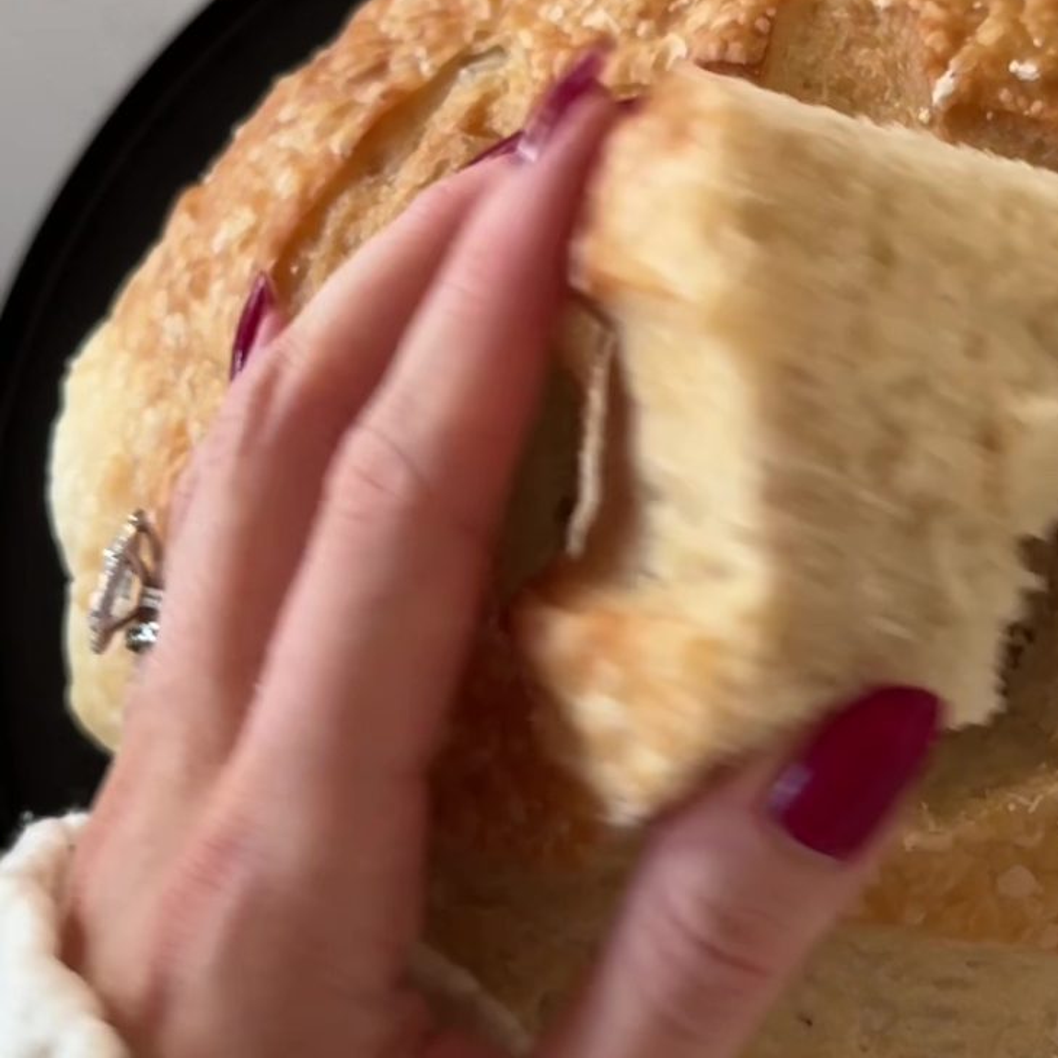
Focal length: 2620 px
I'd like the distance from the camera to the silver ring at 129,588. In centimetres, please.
approximately 29.8 centimetres
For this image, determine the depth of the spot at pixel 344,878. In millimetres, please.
approximately 246 millimetres
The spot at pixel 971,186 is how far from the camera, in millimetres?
approximately 244 millimetres
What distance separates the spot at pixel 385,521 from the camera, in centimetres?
approximately 24.4 centimetres
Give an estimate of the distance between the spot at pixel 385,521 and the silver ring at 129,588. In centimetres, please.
approximately 6.6 centimetres
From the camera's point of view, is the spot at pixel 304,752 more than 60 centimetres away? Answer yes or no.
no
